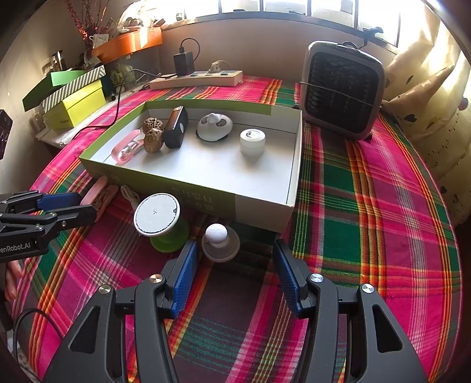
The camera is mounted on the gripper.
Pick the nearer of the plaid cloth and the small fan heater.
The plaid cloth.
For the log: distance between the green-sided open box located at [205, 197] and the dish located at [226, 251]?
39 mm.
Determine whether the small white jar is narrower than 40 mm.
Yes.
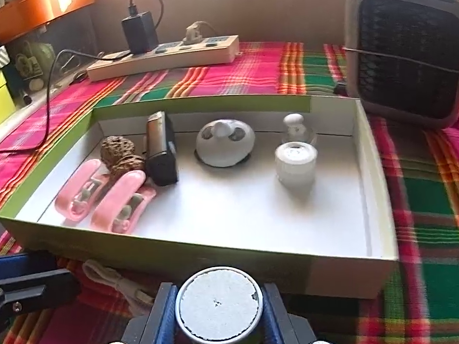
Pick the nearer of the white round gadget and the black charger.
The white round gadget.
For the log: distance between the green-sided box located at [378, 181] and the white round gadget located at [225, 143]?
112 mm.
Determine whether the white round gadget is narrower than 90 mm.
Yes.
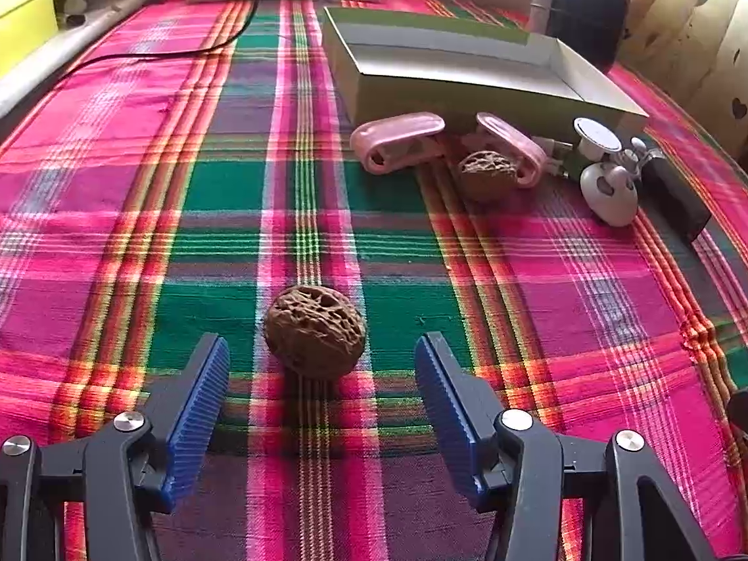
Pick the nearer of the brown wrinkled walnut and the shallow green open box.
The brown wrinkled walnut.
For the log: distance between the brown wrinkled walnut located at [315, 330] and the shallow green open box located at [459, 67]?
283 mm.
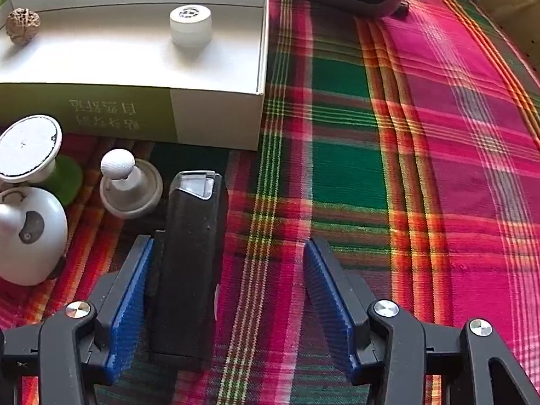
Pick the nearer of the shallow green-and-white box and the small white jar.
The shallow green-and-white box.
For the log: distance between the white knobbed holder located at [128, 189] and the small white jar located at [191, 24]?
119 mm.
